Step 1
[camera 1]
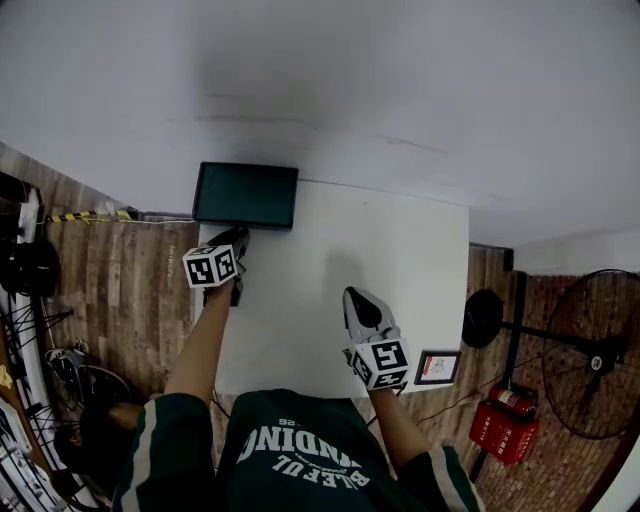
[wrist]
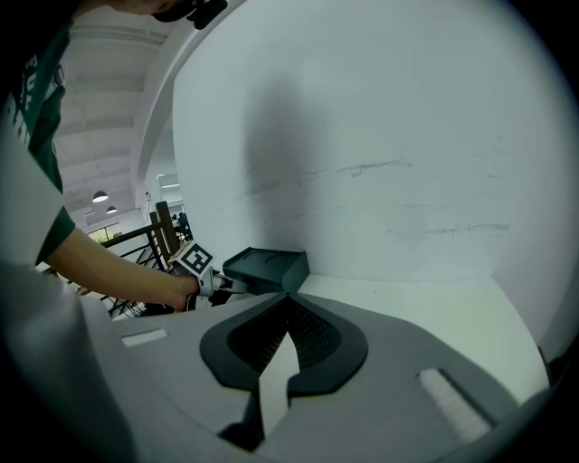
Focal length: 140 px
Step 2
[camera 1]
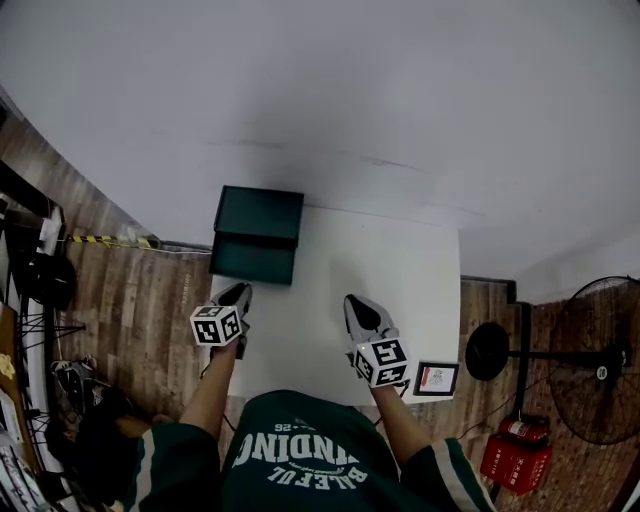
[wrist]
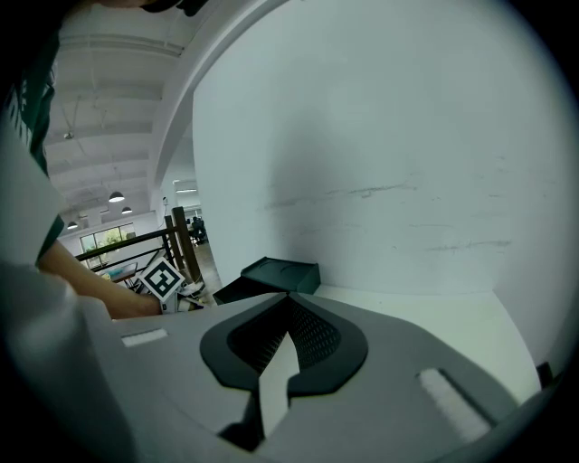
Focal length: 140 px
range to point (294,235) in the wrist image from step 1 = 0.41 m
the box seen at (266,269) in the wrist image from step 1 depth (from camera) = 0.37 m
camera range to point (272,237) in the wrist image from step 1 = 0.46 m
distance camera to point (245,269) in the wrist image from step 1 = 0.39 m
